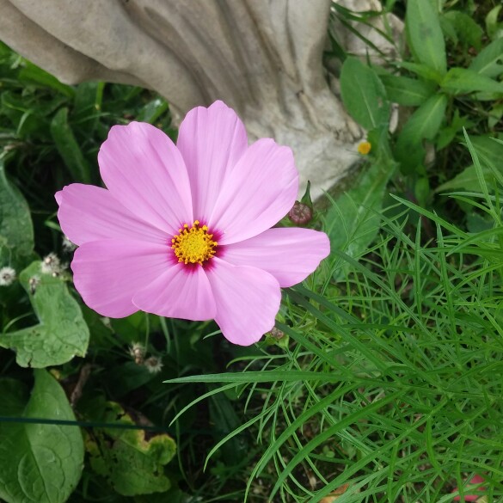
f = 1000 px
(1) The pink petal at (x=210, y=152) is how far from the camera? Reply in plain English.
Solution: The scene depth at the pink petal at (x=210, y=152) is 27.1 cm.
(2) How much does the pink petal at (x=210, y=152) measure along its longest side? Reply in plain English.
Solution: In the real world, the longest dimension of the pink petal at (x=210, y=152) is about 3.3 cm.
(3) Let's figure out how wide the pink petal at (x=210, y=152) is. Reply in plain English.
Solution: From the image, the width of the pink petal at (x=210, y=152) is estimated at 1.8 cm.
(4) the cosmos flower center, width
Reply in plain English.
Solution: To fit around the cosmos flower center, the fingers should spread 1.2 cm.
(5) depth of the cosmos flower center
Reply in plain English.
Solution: The cosmos flower center lies at roughly 27.1 cm from the camera.
